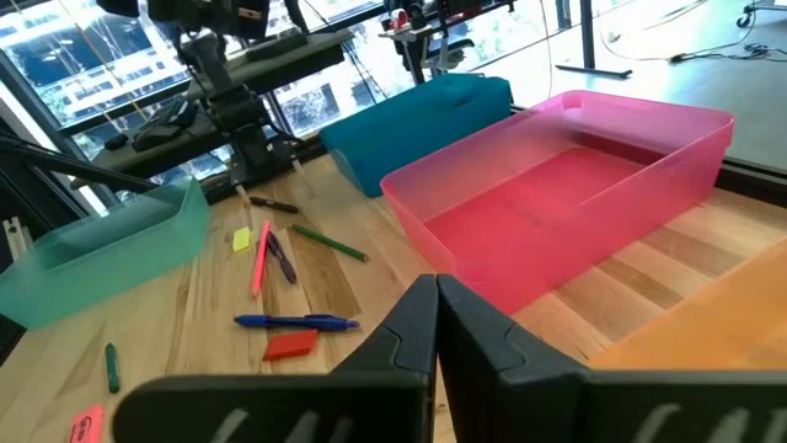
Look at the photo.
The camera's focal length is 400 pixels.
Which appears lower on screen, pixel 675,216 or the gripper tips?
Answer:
the gripper tips
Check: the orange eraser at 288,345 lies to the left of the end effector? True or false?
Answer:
true
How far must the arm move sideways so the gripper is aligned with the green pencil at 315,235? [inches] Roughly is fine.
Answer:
left: 5 in
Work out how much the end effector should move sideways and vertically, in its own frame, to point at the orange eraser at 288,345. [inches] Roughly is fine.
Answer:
left: 4 in, then down: 6 in
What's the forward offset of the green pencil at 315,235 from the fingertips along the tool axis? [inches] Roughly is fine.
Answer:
14 in
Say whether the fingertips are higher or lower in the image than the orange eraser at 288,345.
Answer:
higher
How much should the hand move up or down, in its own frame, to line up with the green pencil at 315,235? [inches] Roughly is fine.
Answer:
down: 5 in
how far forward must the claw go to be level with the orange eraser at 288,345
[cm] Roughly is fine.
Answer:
19 cm
